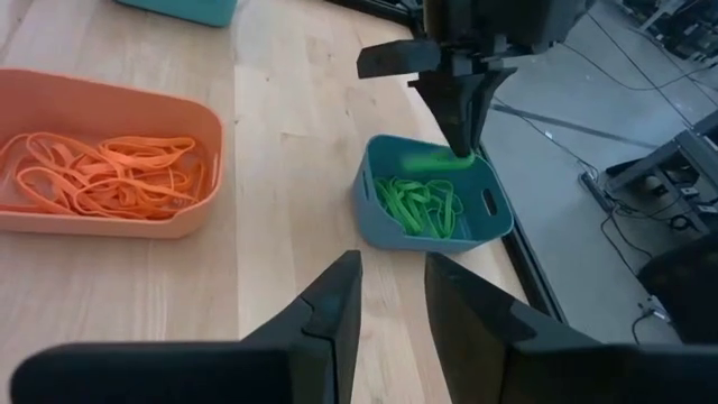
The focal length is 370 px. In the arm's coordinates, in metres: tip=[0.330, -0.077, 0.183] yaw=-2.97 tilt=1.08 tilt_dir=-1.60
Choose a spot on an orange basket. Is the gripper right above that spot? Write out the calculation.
Orange basket: at (85, 110)
Spot straight below the gripper: (277, 396)
Gap right in the picture ≈ -0.179 m
Gap up in the picture ≈ 0.169 m
Picture right, in the arm's axes = (cos(yaw), sin(yaw)) = (cos(-2.97), sin(-2.97)) = (-0.985, -0.171)
Picture up, in the arm's axes = (-sin(yaw), cos(yaw)) = (0.171, -0.985)
Move = gap right · picture right + gap up · picture up = -0.179 · (-0.985, -0.171) + 0.169 · (0.171, -0.985) = (0.205, -0.136) m
New position = tip + move = (0.330, -0.077) + (0.205, -0.136) = (0.535, -0.213) m
Distance to move = √(0.205² + (-0.136)²) = 0.246 m
Lined up (within 0.02 m)? 0.246 ≥ 0.02, so no
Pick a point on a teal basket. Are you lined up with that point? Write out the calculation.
Teal basket: at (485, 222)
Spot straight below the gripper: (277, 396)
Gap right in the picture ≈ 0.186 m
Gap up in the picture ≈ 0.174 m
Picture right, in the arm's axes = (cos(yaw), sin(yaw)) = (cos(-2.97), sin(-2.97)) = (-0.985, -0.171)
Picture up, in the arm's axes = (-sin(yaw), cos(yaw)) = (0.171, -0.985)
Move = gap right · picture right + gap up · picture up = 0.186 · (-0.985, -0.171) + 0.174 · (0.171, -0.985) = (-0.153, -0.203) m
New position = tip + move = (0.330, -0.077) + (-0.153, -0.203) = (0.177, -0.280) m
Distance to move = √((-0.153)² + (-0.203)²) = 0.254 m
Lined up (within 0.02 m)? 0.254 ≥ 0.02, so no
